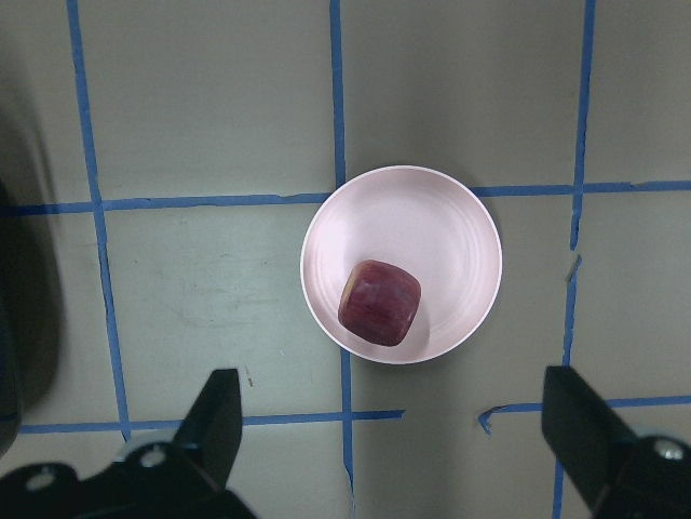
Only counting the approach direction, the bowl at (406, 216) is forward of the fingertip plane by 14in.
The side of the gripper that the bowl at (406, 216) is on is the right.
